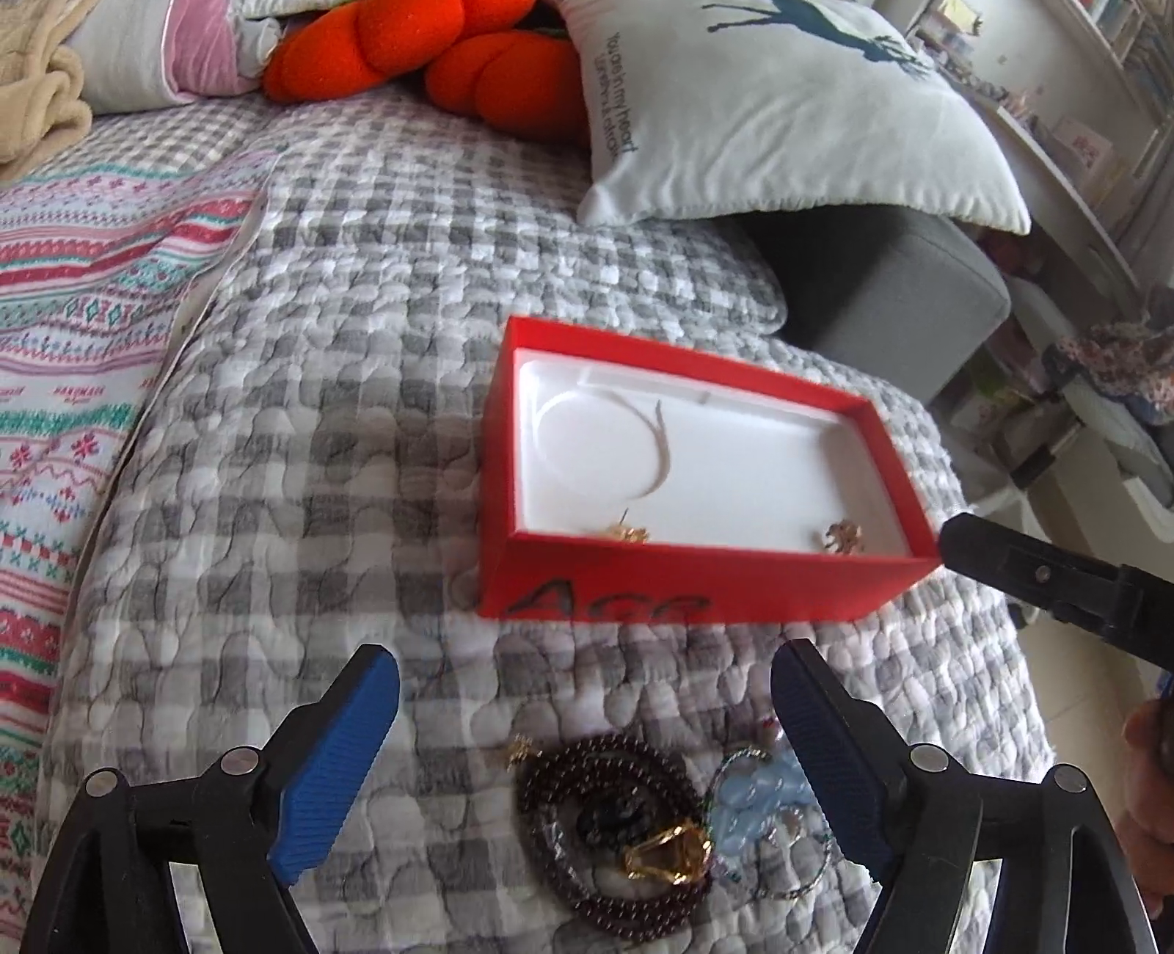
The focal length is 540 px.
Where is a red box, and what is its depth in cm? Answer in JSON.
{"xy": [704, 587], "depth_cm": 17.5}
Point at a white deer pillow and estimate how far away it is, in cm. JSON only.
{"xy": [778, 110], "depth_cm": 31.8}
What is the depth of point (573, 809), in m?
0.149
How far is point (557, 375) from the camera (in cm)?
20.0
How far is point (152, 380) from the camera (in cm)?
21.5
